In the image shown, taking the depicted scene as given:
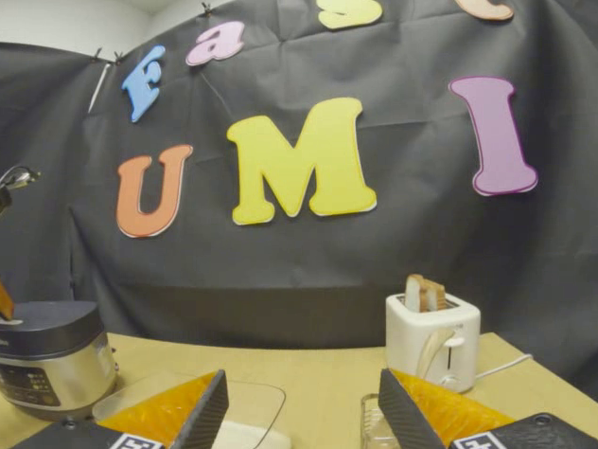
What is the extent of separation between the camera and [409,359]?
0.394 meters

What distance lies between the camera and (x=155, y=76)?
0.983 metres

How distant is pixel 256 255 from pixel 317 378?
1.138 feet

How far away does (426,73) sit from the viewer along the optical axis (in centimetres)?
62.4

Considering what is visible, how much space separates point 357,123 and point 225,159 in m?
0.354

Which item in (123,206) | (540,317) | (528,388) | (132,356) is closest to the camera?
(528,388)

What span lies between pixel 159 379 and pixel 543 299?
0.841 metres

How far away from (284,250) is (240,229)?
0.426 ft

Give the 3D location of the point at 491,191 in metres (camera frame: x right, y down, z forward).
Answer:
(0.391, -0.088, 0.549)

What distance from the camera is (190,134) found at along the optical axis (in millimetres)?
865

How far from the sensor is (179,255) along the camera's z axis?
2.634 feet

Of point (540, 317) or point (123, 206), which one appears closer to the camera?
point (540, 317)

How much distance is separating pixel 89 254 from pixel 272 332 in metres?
0.774

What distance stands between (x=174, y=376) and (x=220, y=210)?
1.533 ft

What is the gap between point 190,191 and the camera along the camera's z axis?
0.825 meters

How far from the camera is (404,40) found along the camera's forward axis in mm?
656

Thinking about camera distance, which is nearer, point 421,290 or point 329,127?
point 421,290

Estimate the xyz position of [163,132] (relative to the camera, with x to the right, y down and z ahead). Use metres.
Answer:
(-0.436, -0.354, 0.912)

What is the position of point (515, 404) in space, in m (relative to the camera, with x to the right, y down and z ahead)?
(0.321, 0.281, 0.296)

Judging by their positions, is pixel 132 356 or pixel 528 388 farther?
pixel 132 356

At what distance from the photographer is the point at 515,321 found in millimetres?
539

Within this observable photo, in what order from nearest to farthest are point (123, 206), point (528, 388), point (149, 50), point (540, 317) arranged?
point (528, 388) < point (540, 317) < point (123, 206) < point (149, 50)

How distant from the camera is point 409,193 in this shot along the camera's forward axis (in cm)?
61.1
